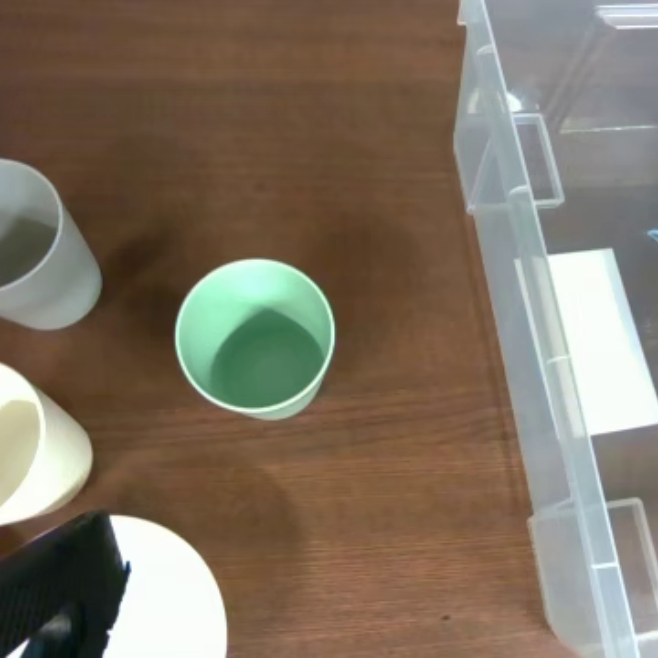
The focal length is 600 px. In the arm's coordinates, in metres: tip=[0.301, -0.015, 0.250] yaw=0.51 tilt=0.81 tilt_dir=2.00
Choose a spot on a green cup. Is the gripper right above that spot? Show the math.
Green cup: at (256, 328)
Going straight down, the gripper lands at: (366, 547)
Gap right in the image ≈ -0.070 m
Gap up in the image ≈ 0.124 m
Image right, in the arm's axes = (cos(yaw), sin(yaw)) = (cos(0.51), sin(0.51)) = (0.873, 0.488)
Image up, in the arm's axes = (-sin(yaw), cos(yaw)) = (-0.488, 0.873)
Move = gap right × image right + gap up × image up = -0.070 × (0.873, 0.488) + 0.124 × (-0.488, 0.873) = (-0.122, 0.074) m
Goal = tip + move = (0.301, -0.015) + (-0.122, 0.074) = (0.179, 0.059) m
Length of the move = √((-0.122)² + 0.074²) = 0.143 m
Lined up (within 0.02 m)? 0.143 ≥ 0.02, so no
